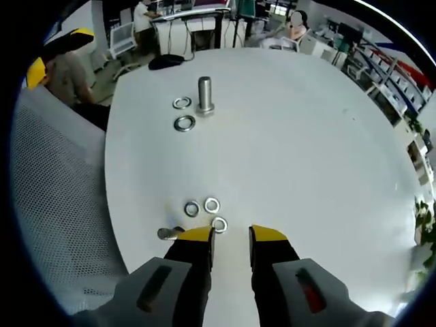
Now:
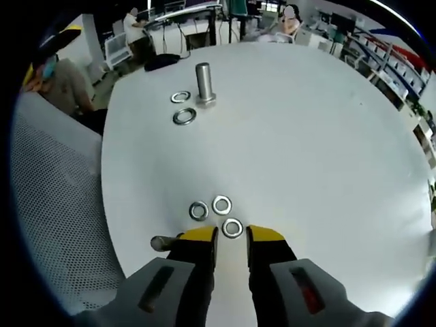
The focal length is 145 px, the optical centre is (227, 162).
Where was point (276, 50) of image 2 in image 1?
[278, 58]
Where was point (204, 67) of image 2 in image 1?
[205, 81]
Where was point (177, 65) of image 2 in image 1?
[180, 67]
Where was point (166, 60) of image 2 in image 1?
[170, 61]
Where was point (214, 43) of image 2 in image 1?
[218, 46]
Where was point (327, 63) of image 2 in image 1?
[327, 75]
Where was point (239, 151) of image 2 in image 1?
[230, 160]
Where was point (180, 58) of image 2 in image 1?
[183, 60]
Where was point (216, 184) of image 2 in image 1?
[210, 187]
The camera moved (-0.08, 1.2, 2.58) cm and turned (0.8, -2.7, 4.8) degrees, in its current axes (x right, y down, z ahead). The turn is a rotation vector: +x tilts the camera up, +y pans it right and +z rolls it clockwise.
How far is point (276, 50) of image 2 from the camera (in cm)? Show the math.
In image 1: (278, 58)
Lens distortion: too large to triangulate
Depth by eye ≈ 39.6 cm
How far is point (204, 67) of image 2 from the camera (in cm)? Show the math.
In image 1: (205, 81)
Lens distortion: too large to triangulate
Depth by eye ≈ 15.1 cm
